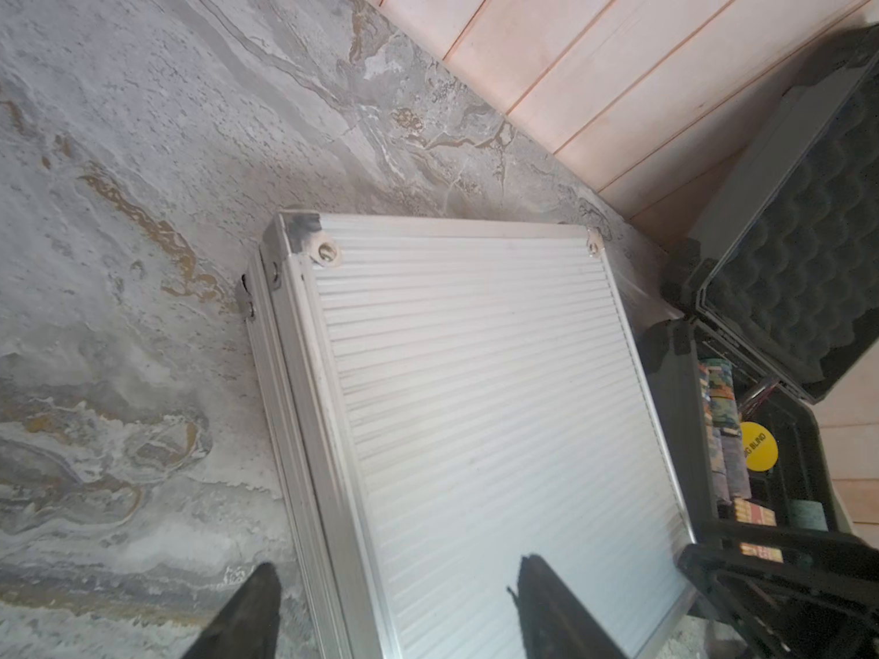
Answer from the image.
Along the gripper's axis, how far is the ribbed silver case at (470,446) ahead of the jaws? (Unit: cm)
Looks like 5.4 cm.
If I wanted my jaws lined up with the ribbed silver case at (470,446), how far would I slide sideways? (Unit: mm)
Something like 26 mm right.
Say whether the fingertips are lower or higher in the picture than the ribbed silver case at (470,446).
In the picture, the fingertips appear lower than the ribbed silver case at (470,446).
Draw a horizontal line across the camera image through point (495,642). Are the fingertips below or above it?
In the camera image, the fingertips are above point (495,642).
